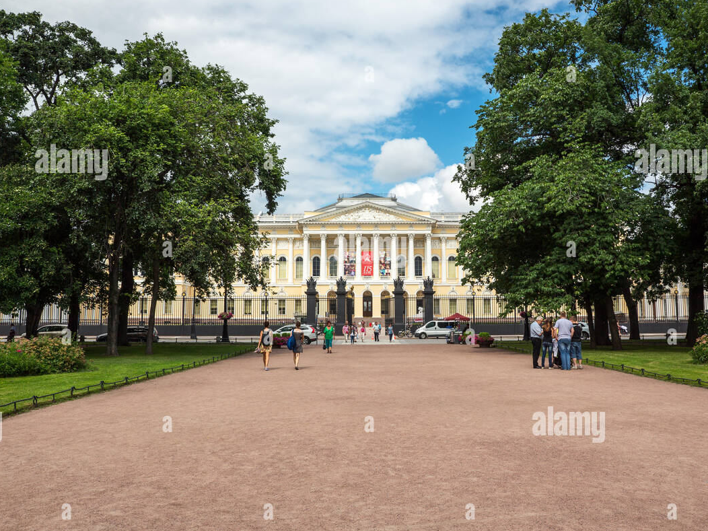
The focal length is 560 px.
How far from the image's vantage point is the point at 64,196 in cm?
1942

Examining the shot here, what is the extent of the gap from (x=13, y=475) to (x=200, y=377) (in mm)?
9098

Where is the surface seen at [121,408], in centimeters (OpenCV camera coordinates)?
(-395, 244, 954)

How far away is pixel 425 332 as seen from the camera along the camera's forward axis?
4009 cm

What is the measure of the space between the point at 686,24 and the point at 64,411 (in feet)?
80.2

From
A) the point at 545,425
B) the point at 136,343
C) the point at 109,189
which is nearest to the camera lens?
the point at 545,425

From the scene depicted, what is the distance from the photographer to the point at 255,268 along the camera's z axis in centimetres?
2482

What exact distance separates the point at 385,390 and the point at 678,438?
5.94 meters

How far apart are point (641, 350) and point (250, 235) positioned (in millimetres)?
16743

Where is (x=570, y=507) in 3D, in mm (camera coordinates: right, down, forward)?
(1696, 1899, 4270)

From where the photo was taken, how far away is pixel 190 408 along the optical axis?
9.59 metres

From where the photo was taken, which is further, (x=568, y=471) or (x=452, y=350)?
(x=452, y=350)

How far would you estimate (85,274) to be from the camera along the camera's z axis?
77.7 ft

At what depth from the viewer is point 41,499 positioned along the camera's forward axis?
4692 mm

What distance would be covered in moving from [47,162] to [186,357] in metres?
8.48

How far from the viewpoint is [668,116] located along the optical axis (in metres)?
19.6

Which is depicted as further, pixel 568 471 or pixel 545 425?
pixel 545 425

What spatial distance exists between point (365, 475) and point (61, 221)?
761 inches

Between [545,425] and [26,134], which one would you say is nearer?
[545,425]

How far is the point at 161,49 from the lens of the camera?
26831mm

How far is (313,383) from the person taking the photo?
13162 millimetres

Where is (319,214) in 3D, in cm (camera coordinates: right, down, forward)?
(-454, -672, 7408)

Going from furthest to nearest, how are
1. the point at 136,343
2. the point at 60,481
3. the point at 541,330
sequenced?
1. the point at 136,343
2. the point at 541,330
3. the point at 60,481
